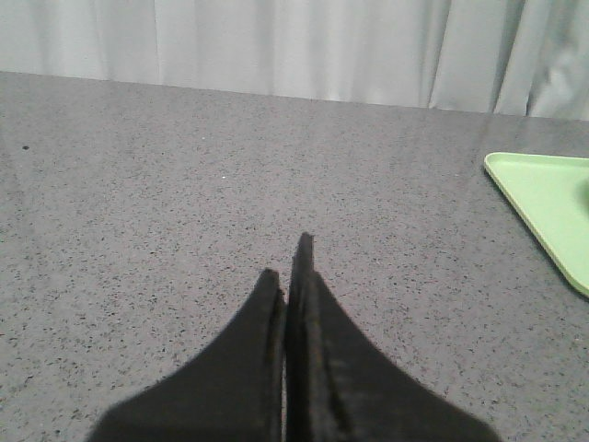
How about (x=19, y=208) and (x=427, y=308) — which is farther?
(x=19, y=208)

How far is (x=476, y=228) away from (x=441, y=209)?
0.042 meters

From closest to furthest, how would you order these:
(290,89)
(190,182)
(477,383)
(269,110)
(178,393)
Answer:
(178,393)
(477,383)
(190,182)
(269,110)
(290,89)

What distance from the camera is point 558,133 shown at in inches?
27.61

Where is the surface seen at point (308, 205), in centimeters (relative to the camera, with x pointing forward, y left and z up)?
(47.1, -1.4, -0.6)

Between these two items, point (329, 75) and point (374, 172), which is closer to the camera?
point (374, 172)

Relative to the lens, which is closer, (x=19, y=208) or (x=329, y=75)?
(x=19, y=208)

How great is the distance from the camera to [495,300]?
1.223 feet

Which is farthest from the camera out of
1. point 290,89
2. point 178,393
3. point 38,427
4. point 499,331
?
point 290,89

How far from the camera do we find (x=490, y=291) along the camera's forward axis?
382 mm

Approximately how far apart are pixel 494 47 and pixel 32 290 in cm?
68.5

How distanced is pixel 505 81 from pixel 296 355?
747mm

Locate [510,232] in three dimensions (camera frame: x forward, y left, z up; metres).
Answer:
(0.459, -0.217, -0.032)

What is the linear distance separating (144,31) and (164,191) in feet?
1.126

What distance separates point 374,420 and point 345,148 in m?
0.547

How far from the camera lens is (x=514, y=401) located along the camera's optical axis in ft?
0.968

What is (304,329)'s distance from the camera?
0.094m

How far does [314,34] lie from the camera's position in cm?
69.4

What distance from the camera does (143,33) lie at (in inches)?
27.27

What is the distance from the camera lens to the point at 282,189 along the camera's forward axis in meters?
0.495

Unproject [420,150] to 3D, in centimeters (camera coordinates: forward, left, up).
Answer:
(60.8, -16.8, 6.7)

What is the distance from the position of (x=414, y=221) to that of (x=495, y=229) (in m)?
0.082

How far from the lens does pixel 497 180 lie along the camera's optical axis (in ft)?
1.745
